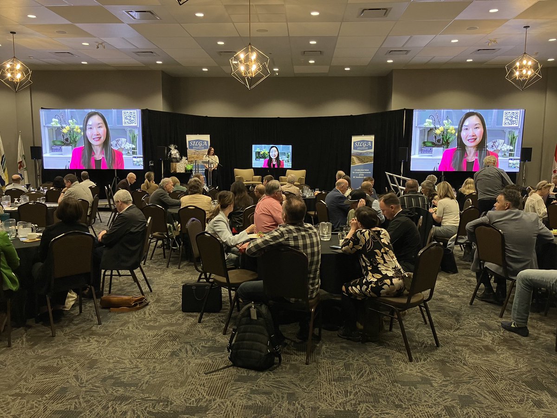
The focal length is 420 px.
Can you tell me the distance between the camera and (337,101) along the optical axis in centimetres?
1475

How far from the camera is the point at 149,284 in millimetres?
5137

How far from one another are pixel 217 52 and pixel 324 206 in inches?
241

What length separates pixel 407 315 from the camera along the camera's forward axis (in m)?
4.43

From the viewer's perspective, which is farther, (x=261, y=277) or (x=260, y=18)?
(x=260, y=18)

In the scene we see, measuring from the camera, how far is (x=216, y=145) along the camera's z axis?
15047 millimetres

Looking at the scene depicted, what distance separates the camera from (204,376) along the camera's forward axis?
3.16 m

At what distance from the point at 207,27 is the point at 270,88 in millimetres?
6344

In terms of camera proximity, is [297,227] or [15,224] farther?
[15,224]

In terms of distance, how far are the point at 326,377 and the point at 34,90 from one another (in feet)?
47.6

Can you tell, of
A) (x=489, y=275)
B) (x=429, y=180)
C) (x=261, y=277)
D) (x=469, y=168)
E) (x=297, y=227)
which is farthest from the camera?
(x=469, y=168)

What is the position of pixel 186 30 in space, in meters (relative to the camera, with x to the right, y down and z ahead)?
(-1.98, -3.85, 8.99)

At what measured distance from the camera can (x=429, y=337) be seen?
12.7 ft

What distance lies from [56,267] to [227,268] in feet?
4.99

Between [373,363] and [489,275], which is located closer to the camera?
[373,363]

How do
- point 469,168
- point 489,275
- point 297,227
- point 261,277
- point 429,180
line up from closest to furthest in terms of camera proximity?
point 297,227 → point 261,277 → point 489,275 → point 429,180 → point 469,168

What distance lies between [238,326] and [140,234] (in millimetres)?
1911

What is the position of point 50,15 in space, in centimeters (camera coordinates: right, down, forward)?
(-440, -373, 804)

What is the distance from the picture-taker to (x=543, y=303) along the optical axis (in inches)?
184

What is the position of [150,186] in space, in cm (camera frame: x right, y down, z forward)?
(-286, -50, 930)

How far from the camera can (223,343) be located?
374cm

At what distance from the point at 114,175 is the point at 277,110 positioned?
6061 millimetres

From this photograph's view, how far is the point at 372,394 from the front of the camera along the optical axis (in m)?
2.93
